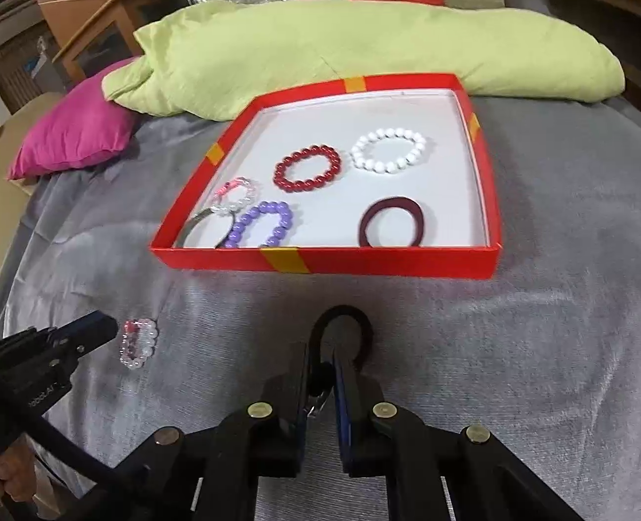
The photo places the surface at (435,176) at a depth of 218 mm.
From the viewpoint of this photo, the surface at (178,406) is 167 mm away.
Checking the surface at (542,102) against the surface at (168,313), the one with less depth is the surface at (168,313).
